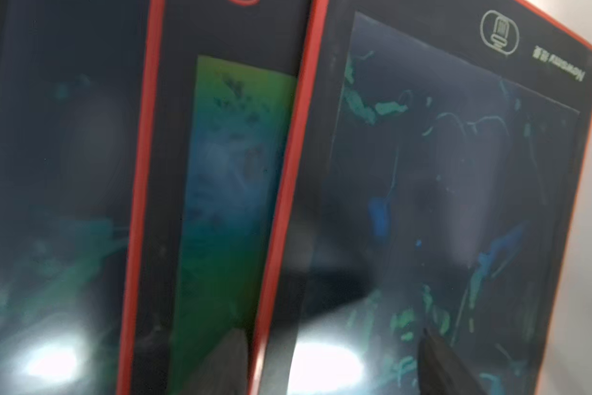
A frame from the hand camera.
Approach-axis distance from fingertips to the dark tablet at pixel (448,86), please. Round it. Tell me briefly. Looks like 5 centimeters.
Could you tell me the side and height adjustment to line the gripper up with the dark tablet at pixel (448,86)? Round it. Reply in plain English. 4 centimeters to the right and 6 centimeters up to line up with the dark tablet at pixel (448,86).
